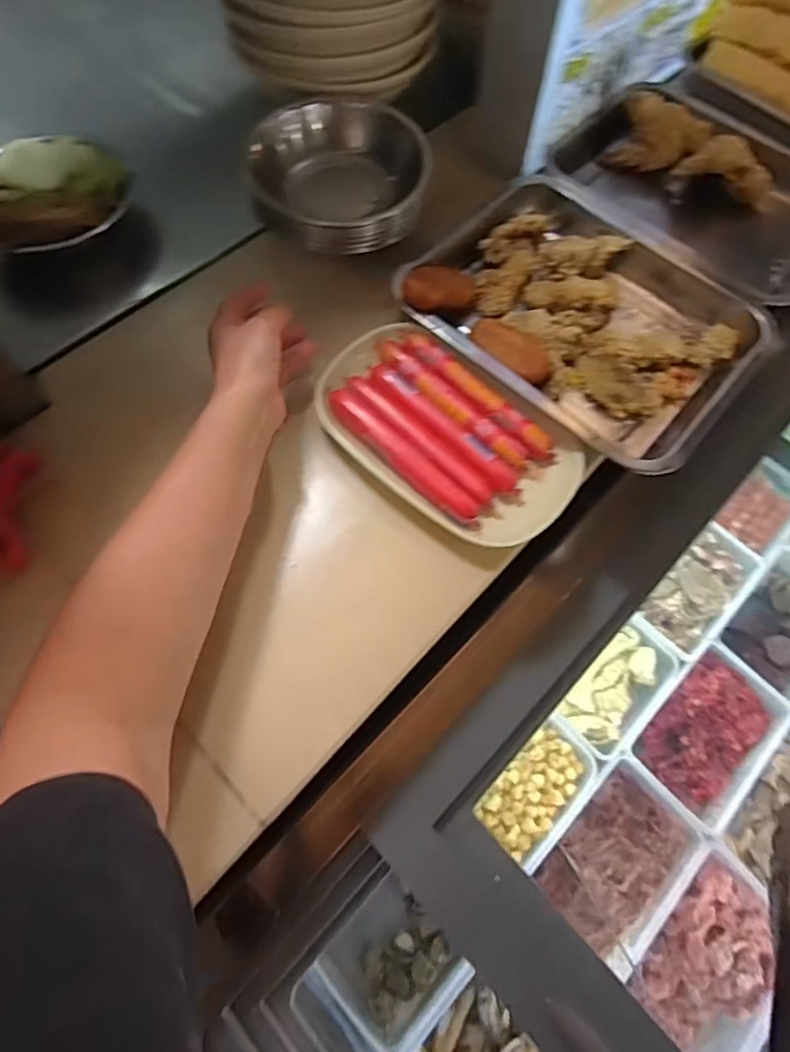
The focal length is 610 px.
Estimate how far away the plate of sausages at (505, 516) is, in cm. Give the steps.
Edges: (332, 357), (552, 522)
Actual size ~ 22.7 cm
Size in pixels = sqrt((552 - 332)**2 + (522 - 357)**2) = 275 px
Distance = focal length * actual size / size in pixels = 610 * 22.7 / 275 = 50.4 cm
